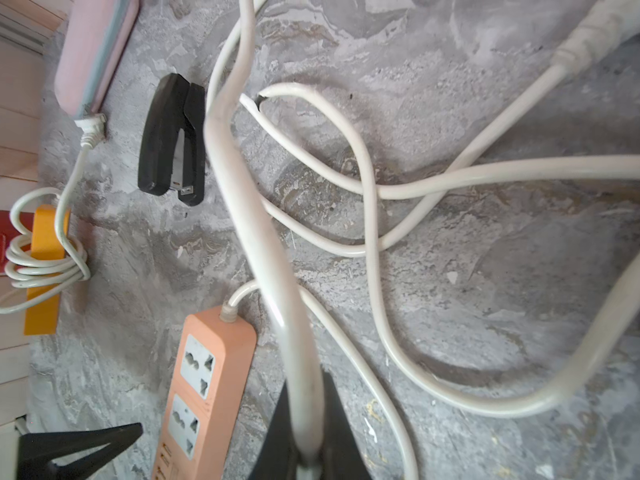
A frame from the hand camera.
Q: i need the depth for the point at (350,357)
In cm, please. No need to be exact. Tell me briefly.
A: The distance from the camera to the point at (350,357) is 17 cm.
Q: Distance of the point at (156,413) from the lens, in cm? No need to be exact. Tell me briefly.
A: The camera is separated from the point at (156,413) by 28 cm.
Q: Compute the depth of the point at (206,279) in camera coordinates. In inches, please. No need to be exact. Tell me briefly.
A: The distance between the lens and the point at (206,279) is 10 in.
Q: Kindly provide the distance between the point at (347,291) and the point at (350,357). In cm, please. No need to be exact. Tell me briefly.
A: The distance of the point at (347,291) from the point at (350,357) is about 4 cm.
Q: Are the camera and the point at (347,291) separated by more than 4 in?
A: yes
